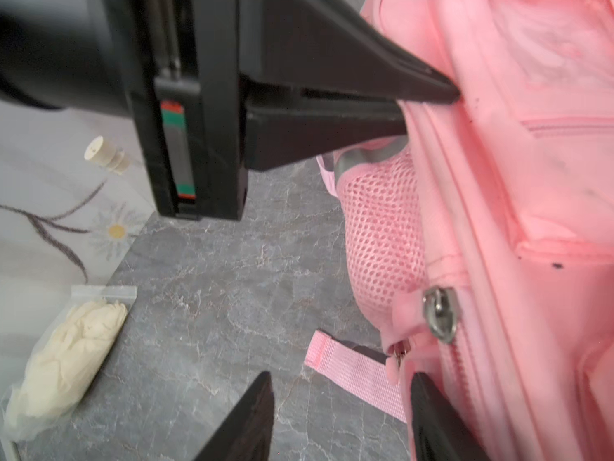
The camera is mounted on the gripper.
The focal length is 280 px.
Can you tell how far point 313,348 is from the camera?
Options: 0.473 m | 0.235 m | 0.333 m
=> 0.235 m
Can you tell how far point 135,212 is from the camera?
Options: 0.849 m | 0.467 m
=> 0.467 m
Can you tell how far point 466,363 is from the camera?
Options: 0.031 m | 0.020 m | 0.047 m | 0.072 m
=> 0.072 m
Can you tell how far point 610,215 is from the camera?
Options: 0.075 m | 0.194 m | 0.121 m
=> 0.075 m
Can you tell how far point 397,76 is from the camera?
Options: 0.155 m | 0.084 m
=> 0.084 m
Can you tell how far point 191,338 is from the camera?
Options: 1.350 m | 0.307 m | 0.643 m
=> 0.307 m
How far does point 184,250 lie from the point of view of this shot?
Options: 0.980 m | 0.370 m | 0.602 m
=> 0.370 m
